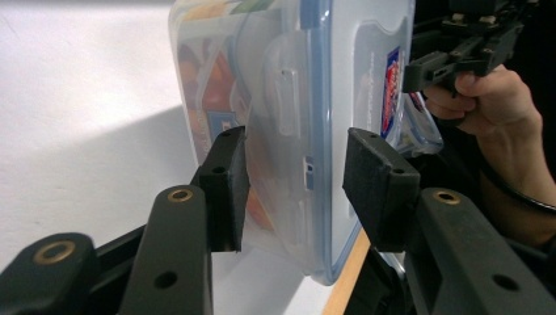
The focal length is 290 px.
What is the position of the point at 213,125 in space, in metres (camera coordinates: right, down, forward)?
(-0.034, -0.017, 0.147)

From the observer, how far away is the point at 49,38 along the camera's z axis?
5.34 inches

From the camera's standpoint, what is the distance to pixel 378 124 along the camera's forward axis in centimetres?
19.8

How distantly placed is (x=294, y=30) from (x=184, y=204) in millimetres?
65

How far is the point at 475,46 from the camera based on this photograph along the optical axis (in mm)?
227

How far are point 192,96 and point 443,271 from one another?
13.0 centimetres

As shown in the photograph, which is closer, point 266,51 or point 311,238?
point 266,51

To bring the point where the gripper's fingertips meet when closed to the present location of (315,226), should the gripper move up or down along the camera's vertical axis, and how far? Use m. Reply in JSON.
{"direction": "down", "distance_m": 0.028}

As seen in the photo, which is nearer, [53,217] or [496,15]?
[53,217]

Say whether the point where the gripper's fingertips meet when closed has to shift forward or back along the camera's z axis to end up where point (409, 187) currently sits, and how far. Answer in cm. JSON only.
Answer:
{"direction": "back", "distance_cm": 3.1}

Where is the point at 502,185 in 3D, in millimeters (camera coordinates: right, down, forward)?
(261, 32, 328)

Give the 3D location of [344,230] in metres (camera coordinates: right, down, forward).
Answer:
(0.037, 0.041, 0.159)

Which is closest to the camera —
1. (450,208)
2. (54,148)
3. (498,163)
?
(450,208)

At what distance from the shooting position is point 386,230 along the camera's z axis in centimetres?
8.6

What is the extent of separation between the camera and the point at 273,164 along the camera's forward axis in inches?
4.95

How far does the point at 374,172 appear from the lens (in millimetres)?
92

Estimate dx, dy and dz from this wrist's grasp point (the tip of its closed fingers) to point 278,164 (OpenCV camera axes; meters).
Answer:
(-0.010, 0.001, 0.012)

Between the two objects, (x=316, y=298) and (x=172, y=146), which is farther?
(x=316, y=298)

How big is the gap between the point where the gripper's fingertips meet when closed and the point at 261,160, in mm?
26

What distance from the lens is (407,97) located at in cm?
33.4

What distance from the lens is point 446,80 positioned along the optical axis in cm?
27.2

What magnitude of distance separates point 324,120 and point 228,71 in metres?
0.049

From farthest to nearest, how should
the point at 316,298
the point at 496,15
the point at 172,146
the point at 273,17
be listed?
the point at 496,15
the point at 316,298
the point at 172,146
the point at 273,17

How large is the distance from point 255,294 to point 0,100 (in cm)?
14.2

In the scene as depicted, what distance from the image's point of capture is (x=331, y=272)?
141 millimetres

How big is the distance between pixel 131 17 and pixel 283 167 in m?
0.141

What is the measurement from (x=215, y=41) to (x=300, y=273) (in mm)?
142
